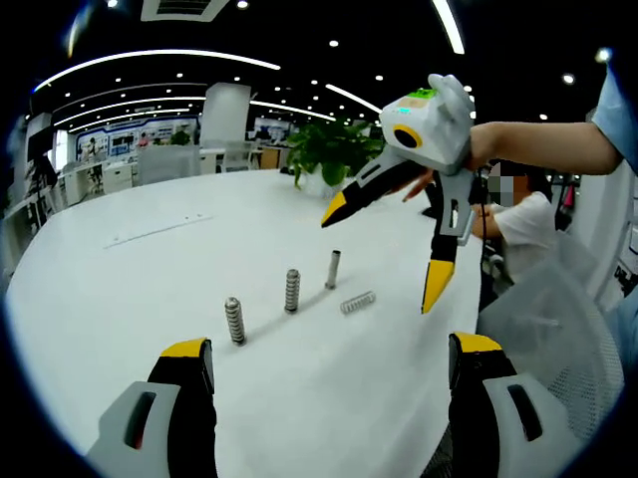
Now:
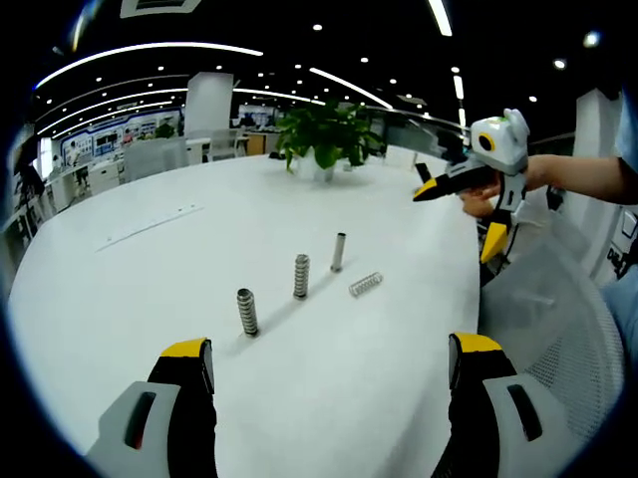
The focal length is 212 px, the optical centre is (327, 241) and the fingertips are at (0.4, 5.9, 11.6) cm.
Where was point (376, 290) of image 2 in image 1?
[368, 309]
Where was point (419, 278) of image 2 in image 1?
[414, 299]
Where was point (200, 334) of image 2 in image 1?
[199, 335]
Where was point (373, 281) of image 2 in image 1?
[366, 300]
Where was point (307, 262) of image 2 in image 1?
[297, 277]
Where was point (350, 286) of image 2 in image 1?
[342, 303]
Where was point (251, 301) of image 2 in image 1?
[238, 309]
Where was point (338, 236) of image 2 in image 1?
[333, 253]
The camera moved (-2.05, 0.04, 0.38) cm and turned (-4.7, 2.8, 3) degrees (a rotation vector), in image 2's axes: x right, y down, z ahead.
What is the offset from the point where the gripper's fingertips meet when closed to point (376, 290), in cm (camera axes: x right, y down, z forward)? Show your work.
In image 1: (368, 309)
Lens distortion: small
With the camera's turn undone = (368, 309) rotated by (4.7, -2.8, -3) degrees = (360, 288)
Parallax in x = 360 - 376 = -16 px
Pixels from centre = 360 - 327 = 33 px
Depth = (focal length * move right - pixels from centre * move ahead) / parallax = (212 * (-2.05) - 33 * 0.38) / (-16) = (-434.6 - 12.54) / (-16) = -447.14 / (-16) = 27.9 cm
Right of the camera: about 6.7 cm
Down from the camera: about 6.7 cm
Offset = (right, down, depth) - fingertips = (6.7, 6.7, 27.9) - (0.4, 5.9, 11.6) = (6.3, 0.8, 16.3) cm
If I closed now, would that point be between the fingertips? no
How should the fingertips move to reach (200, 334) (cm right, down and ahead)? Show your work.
In image 1: (199, 335)
Lens distortion: too large to triangulate
Depth: about 17.9 cm
Right of the camera: about -13.4 cm
Down from the camera: about 9.8 cm
Offset = (right, down, depth) - fingertips = (-13.4, 9.8, 17.9) - (0.4, 5.9, 11.6) = (-13.8, 3.9, 6.3) cm
If I closed now, would that point be between the fingertips? no
